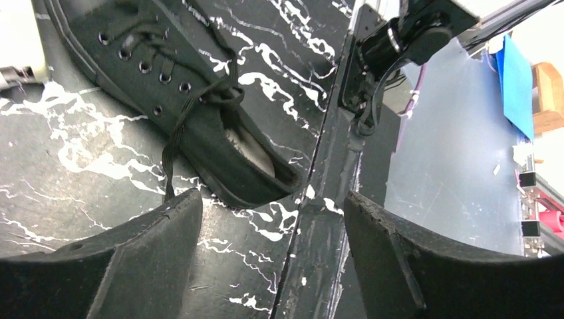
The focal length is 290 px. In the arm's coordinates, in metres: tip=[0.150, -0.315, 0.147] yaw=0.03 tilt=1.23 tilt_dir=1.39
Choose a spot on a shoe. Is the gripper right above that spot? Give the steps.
Shoe: pixel (134, 53)
Going straight down, the gripper lands at: (201, 218)
Error right in the image: about -0.075 m
Error up in the image: about 0.114 m
Image right, in the arm's axes = (cos(yaw), sin(yaw)) = (cos(0.03), sin(0.03)) = (1.000, 0.030)
Image up, in the arm's axes = (-sin(yaw), cos(yaw)) = (-0.030, 1.000)
Move = error right * image right + error up * image up = -0.075 * (1.000, 0.030) + 0.114 * (-0.030, 1.000) = (-0.078, 0.112) m
New position = tip + move = (0.150, -0.315) + (-0.078, 0.112) = (0.072, -0.203) m
Length of the move = sqrt((-0.078)^2 + 0.112^2) = 0.136 m
Lined up (within 0.02 m)? 0.136 >= 0.02, so no
